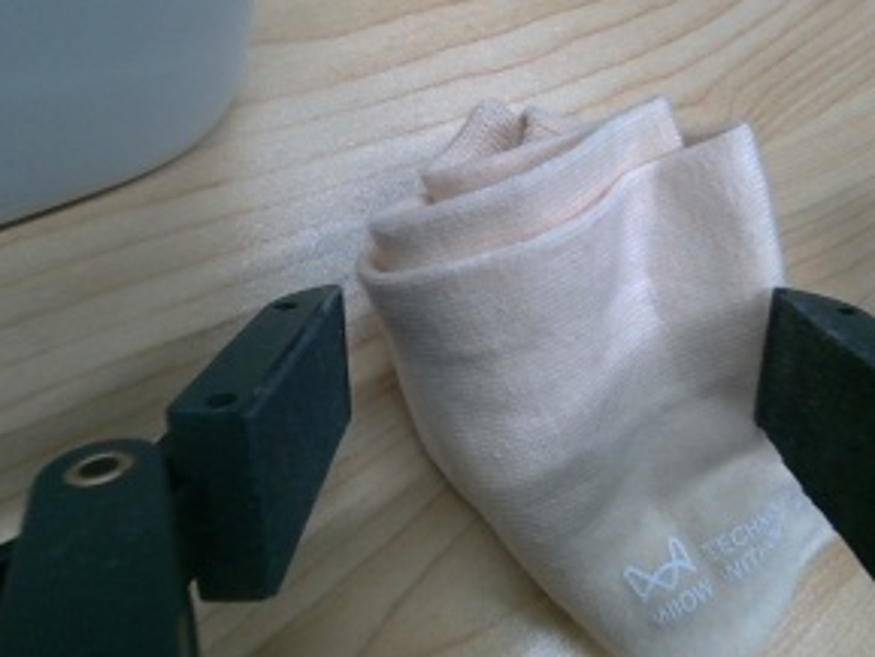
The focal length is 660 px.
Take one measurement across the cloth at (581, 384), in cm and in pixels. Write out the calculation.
True size ≈ 5.3 cm
Edge pixels: (413, 414), (759, 354)
Apparent size = √((759 - 413)² + (414 - 354)²) = 351 px
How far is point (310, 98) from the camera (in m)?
0.137
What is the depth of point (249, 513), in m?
0.066
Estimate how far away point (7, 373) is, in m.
0.100
